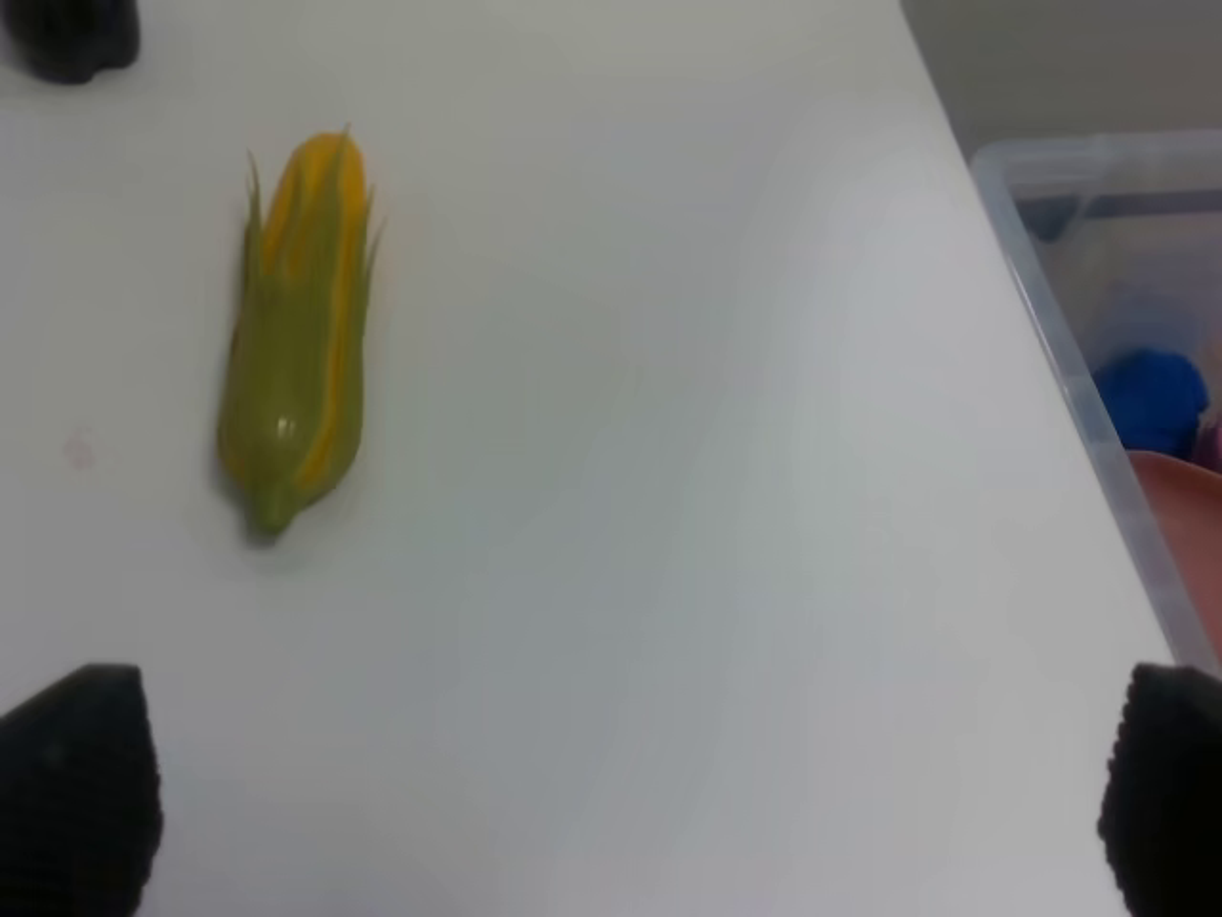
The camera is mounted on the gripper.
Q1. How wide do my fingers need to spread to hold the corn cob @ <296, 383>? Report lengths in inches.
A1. 1.9 in wide.

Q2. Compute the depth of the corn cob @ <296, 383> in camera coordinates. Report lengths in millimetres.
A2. The depth is 414 mm.

